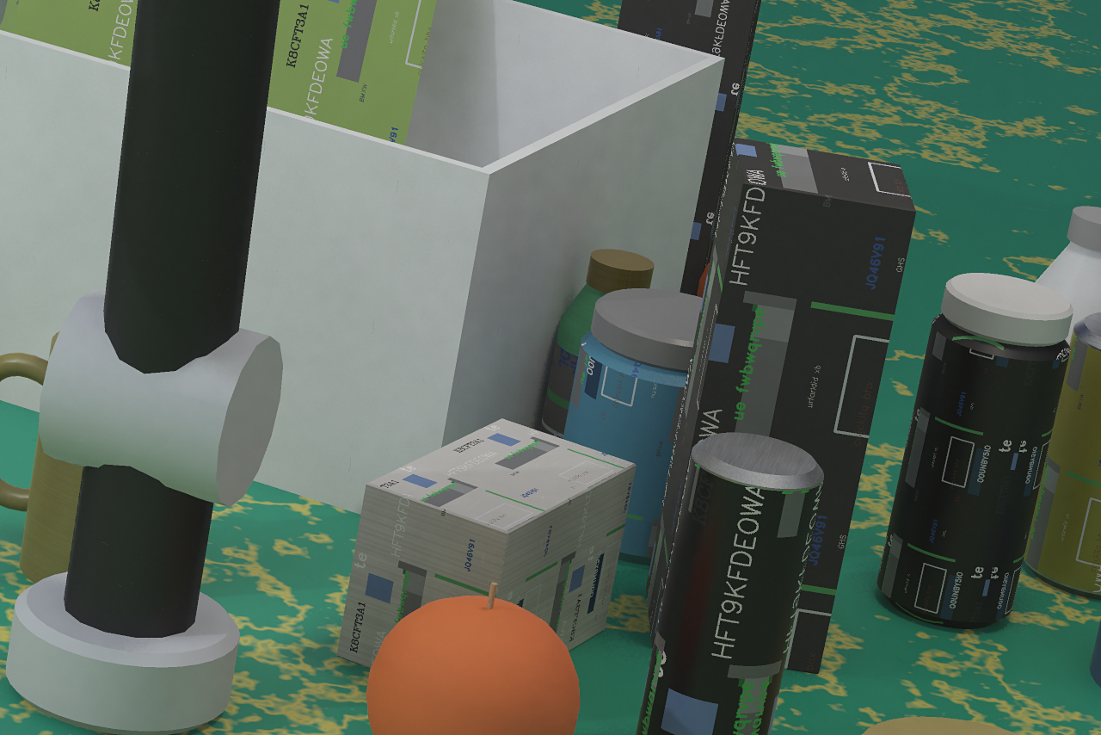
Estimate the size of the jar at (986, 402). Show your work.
Actual size ≈ 15.8 cm
Edge pixels: (939, 624), (1013, 277)
Size in the image = √((1013 − 939)² + (624 − 277)²) = 355 px
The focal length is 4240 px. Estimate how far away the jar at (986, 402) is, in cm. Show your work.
Distance from the camera = focal length × actual size / size in the image = 4240 × 15.8 / 355 = 188.7 cm
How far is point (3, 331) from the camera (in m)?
1.954
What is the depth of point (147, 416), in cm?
160.2
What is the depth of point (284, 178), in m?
1.880
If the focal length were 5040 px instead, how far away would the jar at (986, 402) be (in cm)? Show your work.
Distance from the camera = focal length × actual size / size in the image = 5040 × 15.8 / 355 = 224.3 cm
